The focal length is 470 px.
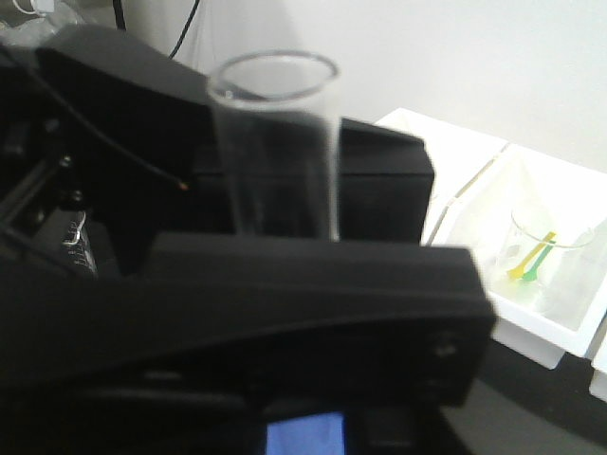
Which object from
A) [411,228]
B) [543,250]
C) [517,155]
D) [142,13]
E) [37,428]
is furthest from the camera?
[142,13]

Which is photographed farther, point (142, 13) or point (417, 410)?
point (142, 13)

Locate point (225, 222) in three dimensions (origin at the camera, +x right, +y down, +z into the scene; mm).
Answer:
(-20, 1, 118)

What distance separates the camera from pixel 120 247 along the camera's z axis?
0.163 m

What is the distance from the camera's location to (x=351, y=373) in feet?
0.237

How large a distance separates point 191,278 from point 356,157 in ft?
0.222

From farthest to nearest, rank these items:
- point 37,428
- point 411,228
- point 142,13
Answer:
point 142,13
point 411,228
point 37,428

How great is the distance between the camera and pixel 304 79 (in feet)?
0.304

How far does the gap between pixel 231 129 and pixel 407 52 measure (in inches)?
25.99

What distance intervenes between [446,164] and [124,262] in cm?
56.1

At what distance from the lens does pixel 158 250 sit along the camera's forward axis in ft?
0.240

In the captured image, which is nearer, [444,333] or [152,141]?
[444,333]

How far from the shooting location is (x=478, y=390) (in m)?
0.431

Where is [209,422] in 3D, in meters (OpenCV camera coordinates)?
(-0.014, 0.030, 0.070)

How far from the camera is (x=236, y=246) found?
0.075 m

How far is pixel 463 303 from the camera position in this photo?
6.8cm

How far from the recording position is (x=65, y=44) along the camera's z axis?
0.130m

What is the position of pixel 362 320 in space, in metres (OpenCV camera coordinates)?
(0.008, 0.014, 0.065)

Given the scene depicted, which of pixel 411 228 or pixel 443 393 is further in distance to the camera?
pixel 411 228

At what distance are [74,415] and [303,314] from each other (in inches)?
1.30

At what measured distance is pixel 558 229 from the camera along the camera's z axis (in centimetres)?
58.4

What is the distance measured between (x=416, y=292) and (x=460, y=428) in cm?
38.9

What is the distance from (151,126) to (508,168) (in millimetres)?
537
